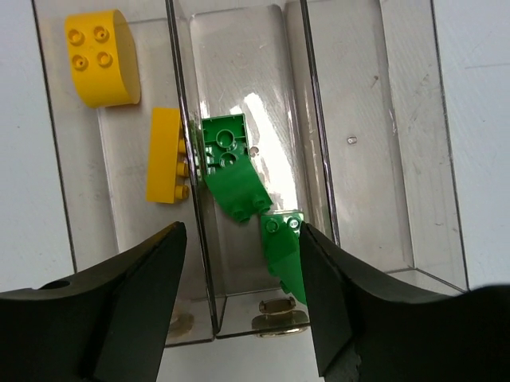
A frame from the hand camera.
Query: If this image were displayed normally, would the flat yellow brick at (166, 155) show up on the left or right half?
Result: left
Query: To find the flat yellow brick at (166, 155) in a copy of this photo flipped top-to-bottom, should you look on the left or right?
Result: left
